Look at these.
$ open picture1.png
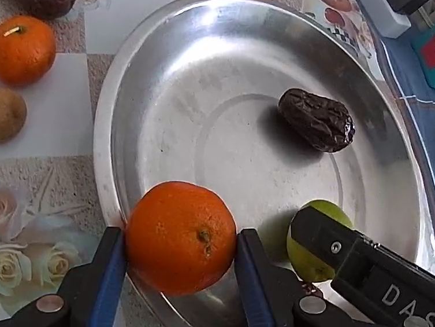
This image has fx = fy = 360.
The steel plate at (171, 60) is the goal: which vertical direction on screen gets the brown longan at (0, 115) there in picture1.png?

Up.

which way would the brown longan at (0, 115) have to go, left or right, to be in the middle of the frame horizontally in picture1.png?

Right.

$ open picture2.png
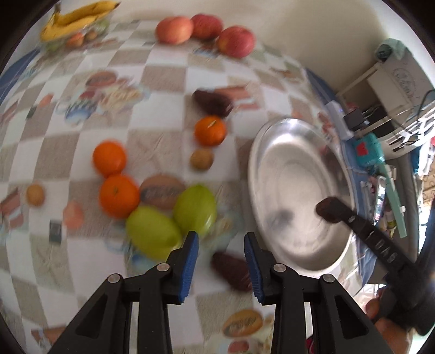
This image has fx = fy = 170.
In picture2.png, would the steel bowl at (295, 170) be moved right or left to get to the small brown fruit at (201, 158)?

Left.

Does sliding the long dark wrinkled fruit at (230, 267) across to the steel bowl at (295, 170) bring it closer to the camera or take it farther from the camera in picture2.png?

Farther.

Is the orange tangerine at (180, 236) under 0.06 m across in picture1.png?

Yes.

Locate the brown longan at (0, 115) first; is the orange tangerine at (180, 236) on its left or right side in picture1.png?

Right.

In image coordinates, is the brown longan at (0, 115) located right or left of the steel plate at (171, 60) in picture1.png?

Left.

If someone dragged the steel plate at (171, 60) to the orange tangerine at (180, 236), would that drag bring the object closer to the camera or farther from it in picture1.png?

Closer.

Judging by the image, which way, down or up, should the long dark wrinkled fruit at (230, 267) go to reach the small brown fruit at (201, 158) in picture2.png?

Up.

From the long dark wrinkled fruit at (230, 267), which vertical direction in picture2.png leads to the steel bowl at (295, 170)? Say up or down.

Up.

